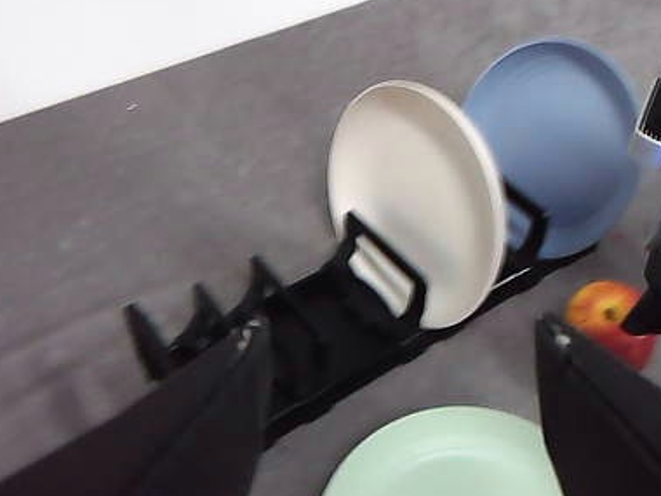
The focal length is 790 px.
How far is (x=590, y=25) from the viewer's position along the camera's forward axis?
1007 millimetres

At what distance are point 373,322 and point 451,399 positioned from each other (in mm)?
89

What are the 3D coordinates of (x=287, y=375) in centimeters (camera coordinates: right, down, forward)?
(-3.2, 9.6, 61.7)

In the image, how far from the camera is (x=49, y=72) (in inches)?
35.38

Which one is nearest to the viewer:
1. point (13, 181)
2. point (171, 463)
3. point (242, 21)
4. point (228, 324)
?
point (171, 463)

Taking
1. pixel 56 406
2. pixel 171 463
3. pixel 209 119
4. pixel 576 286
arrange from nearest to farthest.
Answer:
pixel 171 463, pixel 56 406, pixel 576 286, pixel 209 119

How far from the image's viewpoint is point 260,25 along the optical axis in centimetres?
100.9

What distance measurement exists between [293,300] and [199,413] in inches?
19.83

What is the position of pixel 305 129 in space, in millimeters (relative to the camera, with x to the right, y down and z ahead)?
(-28, -131, 870)

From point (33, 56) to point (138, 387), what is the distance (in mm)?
428

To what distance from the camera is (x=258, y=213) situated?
78.0cm

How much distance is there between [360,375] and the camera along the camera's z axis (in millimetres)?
627

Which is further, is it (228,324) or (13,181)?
(13,181)

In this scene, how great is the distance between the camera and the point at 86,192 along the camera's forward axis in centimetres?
81.0

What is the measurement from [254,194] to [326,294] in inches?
6.37

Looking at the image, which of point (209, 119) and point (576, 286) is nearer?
point (576, 286)

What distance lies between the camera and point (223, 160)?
83.8 cm

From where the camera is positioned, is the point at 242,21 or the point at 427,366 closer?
the point at 427,366

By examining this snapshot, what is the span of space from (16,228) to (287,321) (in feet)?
0.981

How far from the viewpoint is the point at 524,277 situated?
68.3 cm

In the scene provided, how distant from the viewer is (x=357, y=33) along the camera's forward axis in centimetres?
101.1

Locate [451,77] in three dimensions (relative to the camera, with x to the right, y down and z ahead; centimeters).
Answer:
(14.5, -20.6, 93.2)

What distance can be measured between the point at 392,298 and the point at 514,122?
20.4cm
